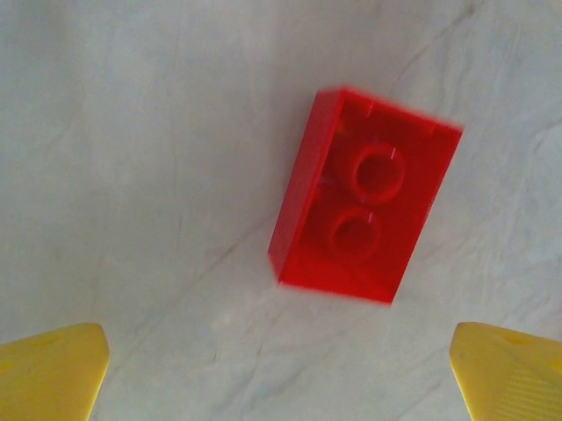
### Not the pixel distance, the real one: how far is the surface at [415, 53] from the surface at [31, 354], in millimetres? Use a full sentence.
Taking depth into account, the surface at [415, 53] and the surface at [31, 354] are 119 millimeters apart.

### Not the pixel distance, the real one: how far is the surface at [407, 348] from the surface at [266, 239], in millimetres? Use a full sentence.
Taking depth into account, the surface at [407, 348] and the surface at [266, 239] are 70 millimeters apart.

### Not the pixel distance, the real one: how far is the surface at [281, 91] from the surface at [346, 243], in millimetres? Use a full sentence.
Taking depth into account, the surface at [281, 91] and the surface at [346, 243] are 44 millimeters apart.

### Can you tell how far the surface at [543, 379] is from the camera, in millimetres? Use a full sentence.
From the viewpoint of this photo, the surface at [543, 379] is 63 millimeters away.

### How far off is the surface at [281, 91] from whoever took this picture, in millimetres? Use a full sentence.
The surface at [281, 91] lies at roughly 92 millimeters from the camera.

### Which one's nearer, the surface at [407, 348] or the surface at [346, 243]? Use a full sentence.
Between the surface at [346, 243] and the surface at [407, 348], the nearer to the camera turns out to be the surface at [346, 243].

